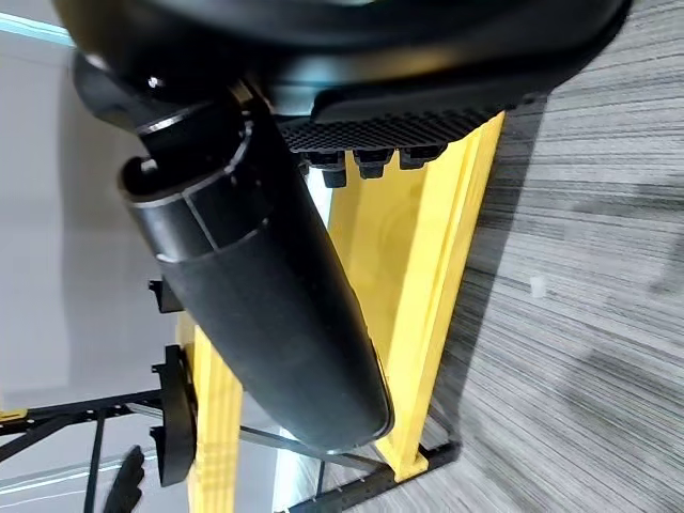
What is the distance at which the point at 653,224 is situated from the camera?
19.47 inches

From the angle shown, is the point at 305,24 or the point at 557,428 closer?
the point at 305,24

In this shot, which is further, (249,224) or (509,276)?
(509,276)

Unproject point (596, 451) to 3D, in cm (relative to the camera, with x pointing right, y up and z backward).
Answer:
(42.9, -31.5, -54.1)

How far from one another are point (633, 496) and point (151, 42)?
0.766 metres

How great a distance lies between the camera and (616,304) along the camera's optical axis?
0.531 metres

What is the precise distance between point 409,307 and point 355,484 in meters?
0.428

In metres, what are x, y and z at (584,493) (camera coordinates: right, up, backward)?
(0.417, -0.394, -0.551)

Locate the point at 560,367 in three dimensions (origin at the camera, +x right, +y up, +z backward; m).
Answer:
(0.402, -0.188, -0.597)

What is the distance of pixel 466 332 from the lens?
771 mm

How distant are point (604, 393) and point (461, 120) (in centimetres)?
67.5

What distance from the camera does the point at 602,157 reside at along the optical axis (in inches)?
21.85

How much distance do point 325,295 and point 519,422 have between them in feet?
2.488

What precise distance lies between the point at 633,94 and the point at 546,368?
48.9 centimetres

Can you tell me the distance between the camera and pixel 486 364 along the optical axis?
2.373 feet

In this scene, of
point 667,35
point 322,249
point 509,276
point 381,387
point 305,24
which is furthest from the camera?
point 509,276

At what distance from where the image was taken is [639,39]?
507 mm

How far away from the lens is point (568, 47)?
0.147 feet

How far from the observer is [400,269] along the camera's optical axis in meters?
0.568

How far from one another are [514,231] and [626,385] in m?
0.327

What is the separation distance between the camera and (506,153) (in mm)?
708

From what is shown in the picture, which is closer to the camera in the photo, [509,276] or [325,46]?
[325,46]

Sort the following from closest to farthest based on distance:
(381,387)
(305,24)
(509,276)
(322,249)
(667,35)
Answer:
(305,24) < (322,249) < (381,387) < (667,35) < (509,276)
